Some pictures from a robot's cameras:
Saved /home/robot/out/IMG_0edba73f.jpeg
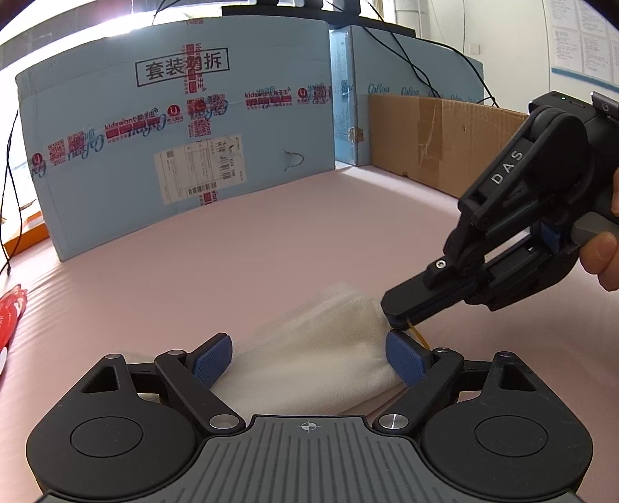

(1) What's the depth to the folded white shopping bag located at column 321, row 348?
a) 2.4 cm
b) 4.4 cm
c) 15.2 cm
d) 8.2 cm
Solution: c)
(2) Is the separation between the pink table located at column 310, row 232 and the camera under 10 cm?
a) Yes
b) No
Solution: b)
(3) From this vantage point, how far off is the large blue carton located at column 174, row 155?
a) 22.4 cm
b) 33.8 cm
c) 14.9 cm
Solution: b)
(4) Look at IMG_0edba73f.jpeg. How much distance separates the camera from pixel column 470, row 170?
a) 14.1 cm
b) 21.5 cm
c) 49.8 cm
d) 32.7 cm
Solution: d)
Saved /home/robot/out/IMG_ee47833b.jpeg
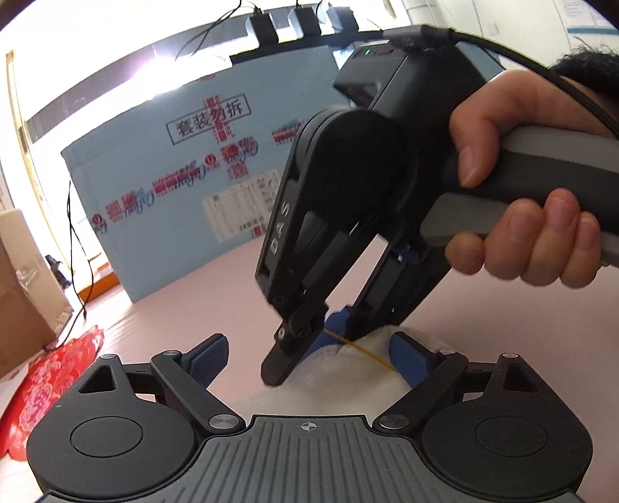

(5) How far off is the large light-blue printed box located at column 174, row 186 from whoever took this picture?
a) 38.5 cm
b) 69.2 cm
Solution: a)
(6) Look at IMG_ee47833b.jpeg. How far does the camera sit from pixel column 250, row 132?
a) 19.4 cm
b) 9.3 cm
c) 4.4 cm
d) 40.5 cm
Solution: d)
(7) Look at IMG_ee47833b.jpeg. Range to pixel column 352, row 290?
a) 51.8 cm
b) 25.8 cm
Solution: b)
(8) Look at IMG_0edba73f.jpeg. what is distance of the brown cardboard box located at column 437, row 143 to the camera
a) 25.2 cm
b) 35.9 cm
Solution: b)
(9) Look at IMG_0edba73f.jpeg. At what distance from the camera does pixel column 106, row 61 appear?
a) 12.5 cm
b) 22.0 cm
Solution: b)
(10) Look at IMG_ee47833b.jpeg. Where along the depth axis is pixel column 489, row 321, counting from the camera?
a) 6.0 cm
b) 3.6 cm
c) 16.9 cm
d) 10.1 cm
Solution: c)
